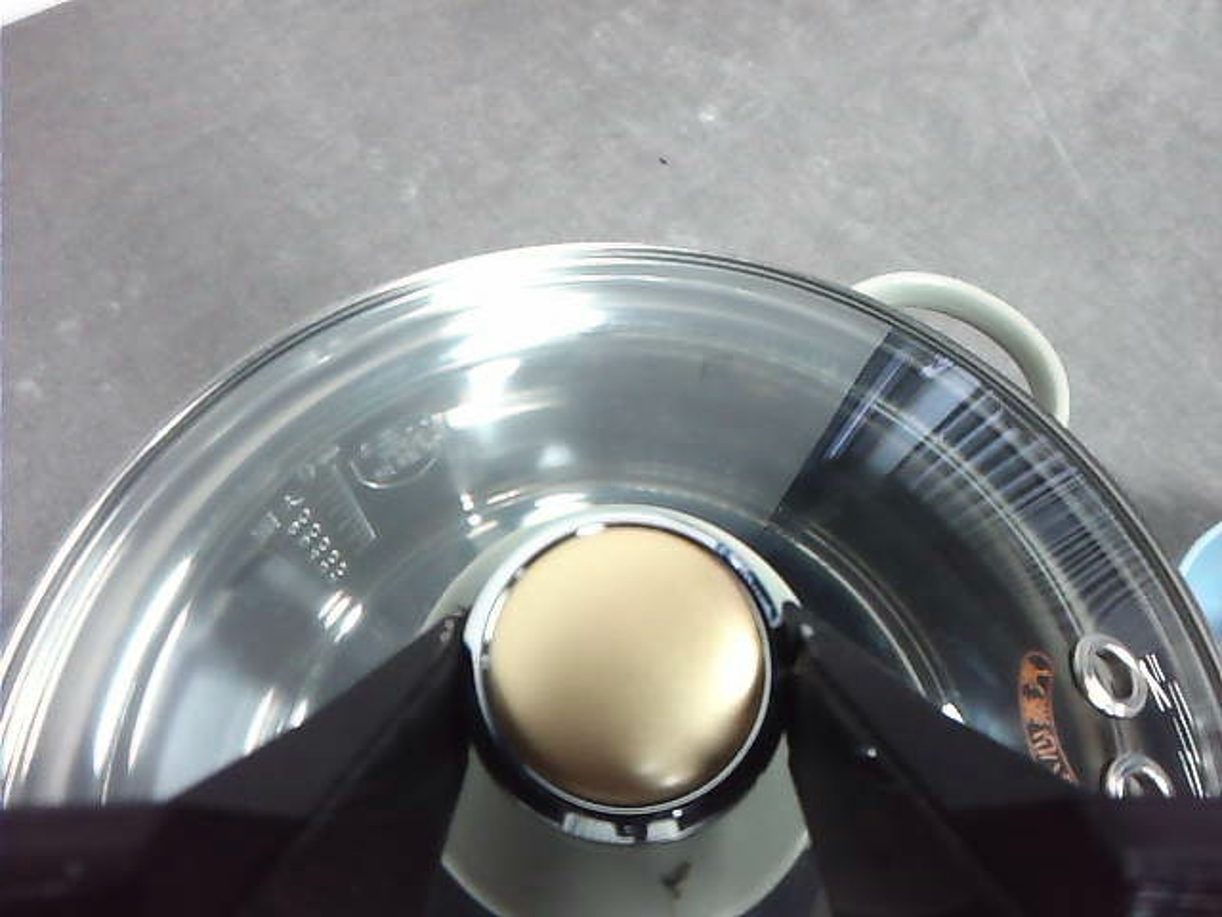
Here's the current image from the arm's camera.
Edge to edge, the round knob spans 0.03 m.
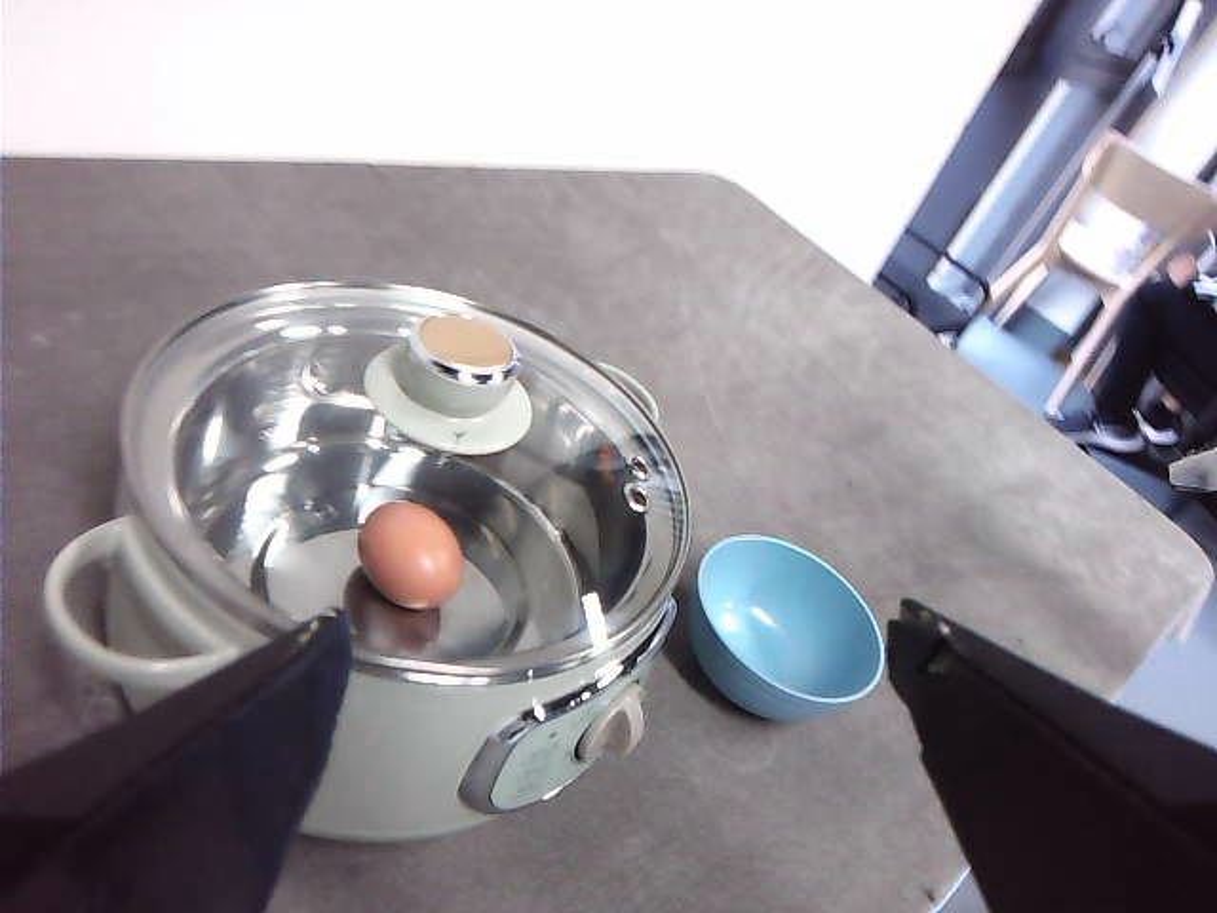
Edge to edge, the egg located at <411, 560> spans 0.06 m.
